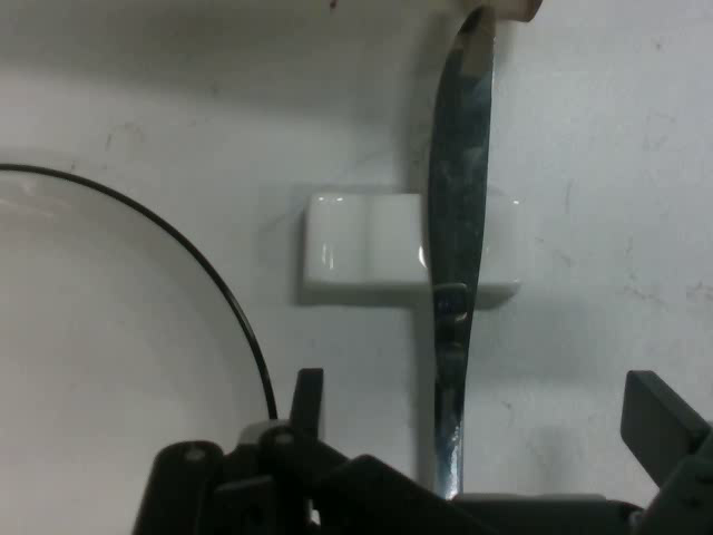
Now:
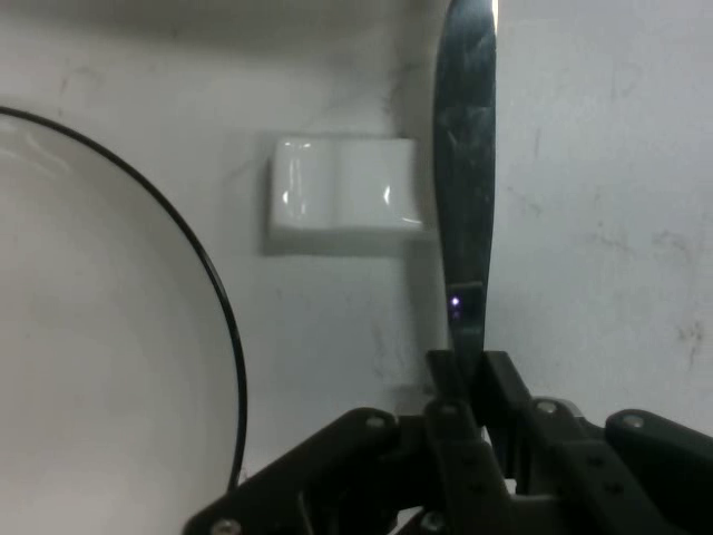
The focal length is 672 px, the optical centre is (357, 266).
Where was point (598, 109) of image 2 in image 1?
[630, 161]
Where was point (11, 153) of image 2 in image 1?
[59, 208]
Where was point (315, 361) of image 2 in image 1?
[347, 411]
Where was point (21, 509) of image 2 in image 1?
out of view
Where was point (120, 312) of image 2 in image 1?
[160, 361]
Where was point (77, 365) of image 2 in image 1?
[118, 412]
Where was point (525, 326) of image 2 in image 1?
[556, 378]
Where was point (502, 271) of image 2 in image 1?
[533, 323]
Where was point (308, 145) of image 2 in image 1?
[340, 199]
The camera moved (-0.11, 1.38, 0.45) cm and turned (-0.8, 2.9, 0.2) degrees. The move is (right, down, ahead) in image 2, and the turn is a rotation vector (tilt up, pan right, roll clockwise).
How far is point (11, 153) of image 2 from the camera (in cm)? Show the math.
In image 1: (59, 208)
Lens distortion: small
Without the rotation = (59, 208) rotated by (0.8, -2.9, -0.2) degrees = (17, 198)
Shift in y = 198 - 153 = 45 px
Pixels from centre = 198 - 266 = -68 px
Depth = (focal length · move down - pixels from centre · move ahead) / shift = (672 · 1.38 - (-68) · 0.45) / 45 = (927.36 - (-30.6)) / 45 = 957.96 / 45 = 21.3 cm
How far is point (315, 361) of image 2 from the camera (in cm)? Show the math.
In image 1: (347, 411)
Lens distortion: small
Without the rotation = (347, 411) rotated by (0.8, -2.9, -0.2) degrees = (313, 402)
Shift in y = 402 - 361 = 41 px
Pixels from centre = 402 - 266 = 136 px
Depth = (focal length · move down - pixels from centre · move ahead) / shift = (672 · 1.38 - 136 · 0.45) / 41 = (927.36 - 61.2) / 41 = 866.16 / 41 = 21.1 cm
